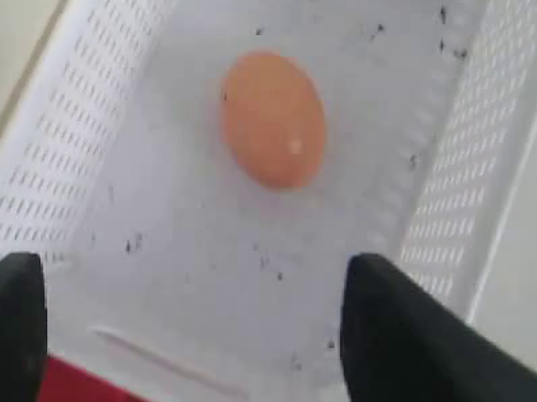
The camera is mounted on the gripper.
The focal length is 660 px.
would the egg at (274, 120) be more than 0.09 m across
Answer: no
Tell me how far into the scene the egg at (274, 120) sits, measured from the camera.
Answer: I'd estimate 0.281 m.
